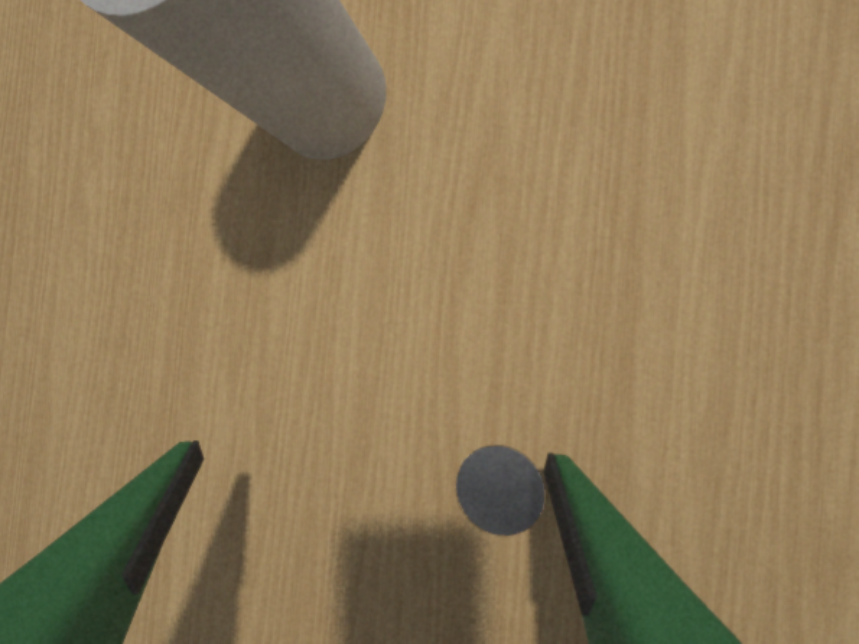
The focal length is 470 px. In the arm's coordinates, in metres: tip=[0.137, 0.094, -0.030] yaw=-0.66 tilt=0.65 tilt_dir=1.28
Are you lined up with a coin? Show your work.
Coin: pixel (500, 490)
Spot straight below the gripper: (402, 431)
Error right in the picture ≈ 0.030 m
Error up in the picture ≈ -0.014 m
Picture right, in the arm's axes = (cos(yaw), sin(yaw)) = (cos(-0.66), sin(-0.66)) = (0.790, -0.613)
Picture up, in the arm's axes = (-sin(yaw), cos(yaw)) = (0.613, 0.790)
Move = error right × picture right + error up × picture up = 0.030 × (0.790, -0.613) + (-0.014) × (0.613, 0.790) = (0.015, -0.029) m
New position = tip + move = (0.137, 0.094) + (0.015, -0.029) = (0.152, 0.065) m
Distance to move = √(0.015² + (-0.029)²) = 0.033 m
Lined up (within 0.02 m)? 0.033 ≥ 0.02, so no
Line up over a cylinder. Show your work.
Cylinder: pixel (246, 36)
Spot straight below the gripper: (402, 431)
Error right in the picture ≈ -0.017 m
Error up in the picture ≈ 0.091 m
Picture right, in the arm's axes = (cos(yaw), sin(yaw)) = (cos(-0.66), sin(-0.66)) = (0.790, -0.613)
Picture up, in the arm's axes = (-sin(yaw), cos(yaw)) = (0.613, 0.790)
Move = error right × picture right + error up × picture up = -0.017 × (0.790, -0.613) + 0.091 × (0.613, 0.790) = (0.042, 0.082) m
New position = tip + move = (0.137, 0.094) + (0.042, 0.082) = (0.179, 0.176) m
Distance to move = √(0.042² + 0.082²) = 0.092 m
Already lined up (within 0.02 m)? 0.092 ≥ 0.02, so no
